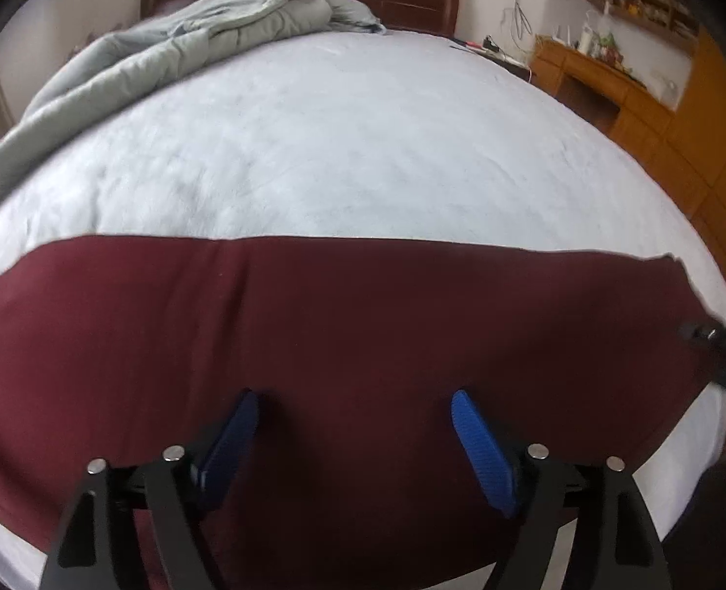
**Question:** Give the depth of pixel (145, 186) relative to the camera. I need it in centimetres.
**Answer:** Close to 21.5 centimetres.

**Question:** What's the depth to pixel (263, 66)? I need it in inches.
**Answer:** Looks like 19.5 inches.

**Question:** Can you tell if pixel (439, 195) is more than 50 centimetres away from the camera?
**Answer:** nope

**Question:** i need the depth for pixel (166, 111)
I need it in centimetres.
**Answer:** That's 34.8 centimetres.

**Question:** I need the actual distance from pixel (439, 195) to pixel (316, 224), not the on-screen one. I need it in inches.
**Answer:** I'd say 3.8 inches.

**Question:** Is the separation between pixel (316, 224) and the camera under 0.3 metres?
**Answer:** yep

